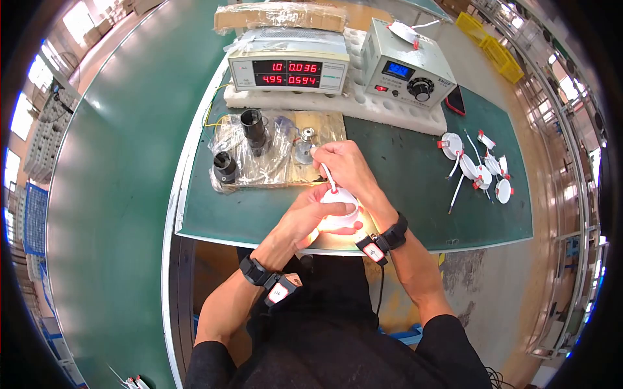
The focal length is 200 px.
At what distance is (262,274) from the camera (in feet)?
0.919

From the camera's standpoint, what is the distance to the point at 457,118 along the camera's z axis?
0.465m

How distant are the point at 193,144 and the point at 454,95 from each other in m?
0.793

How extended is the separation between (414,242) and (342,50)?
363 mm

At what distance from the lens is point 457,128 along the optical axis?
45.1 centimetres

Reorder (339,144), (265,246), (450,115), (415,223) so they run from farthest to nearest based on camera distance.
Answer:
(450,115) → (415,223) → (339,144) → (265,246)

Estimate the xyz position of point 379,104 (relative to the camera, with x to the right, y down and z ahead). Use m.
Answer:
(0.159, -0.199, 0.402)

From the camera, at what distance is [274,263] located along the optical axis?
292mm

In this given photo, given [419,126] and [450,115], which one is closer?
[419,126]

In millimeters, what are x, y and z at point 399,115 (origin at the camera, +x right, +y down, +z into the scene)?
(206, -176, 403)

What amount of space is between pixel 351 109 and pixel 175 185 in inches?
17.12

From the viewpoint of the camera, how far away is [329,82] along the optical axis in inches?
13.00

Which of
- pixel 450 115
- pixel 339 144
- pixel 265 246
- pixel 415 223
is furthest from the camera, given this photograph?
pixel 450 115

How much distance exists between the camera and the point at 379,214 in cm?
30.1

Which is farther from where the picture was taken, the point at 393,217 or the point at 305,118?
the point at 305,118

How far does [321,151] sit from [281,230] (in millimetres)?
150

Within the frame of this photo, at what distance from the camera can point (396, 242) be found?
0.976ft

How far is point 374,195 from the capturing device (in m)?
0.296

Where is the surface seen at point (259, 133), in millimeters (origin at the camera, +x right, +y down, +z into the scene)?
(-88, -102, 333)

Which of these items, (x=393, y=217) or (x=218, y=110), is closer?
(x=393, y=217)

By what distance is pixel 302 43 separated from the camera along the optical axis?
0.291 m

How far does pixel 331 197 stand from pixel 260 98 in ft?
0.878

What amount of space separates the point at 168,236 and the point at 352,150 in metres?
0.425
